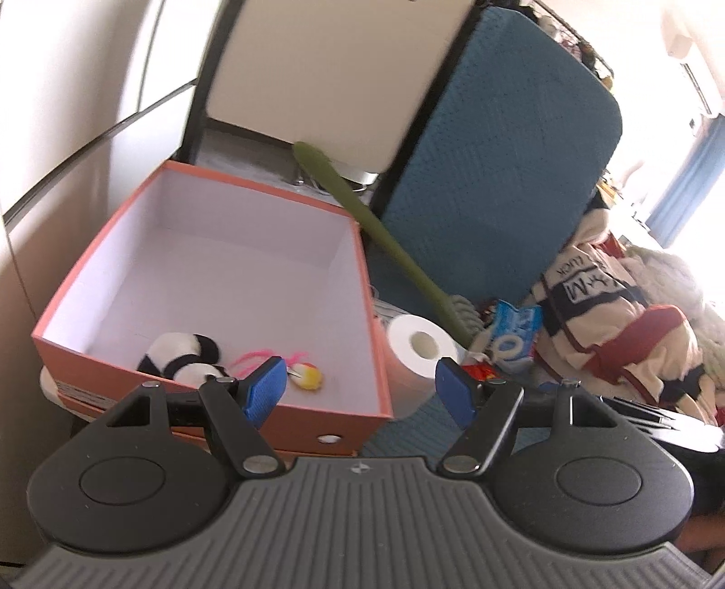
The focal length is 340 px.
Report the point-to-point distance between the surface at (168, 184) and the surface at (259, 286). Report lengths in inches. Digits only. 8.1
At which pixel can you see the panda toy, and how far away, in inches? (181, 355), 11.7 inches
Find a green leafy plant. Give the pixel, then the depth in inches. no green leafy plant in this image
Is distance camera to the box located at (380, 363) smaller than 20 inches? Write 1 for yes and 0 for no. 1
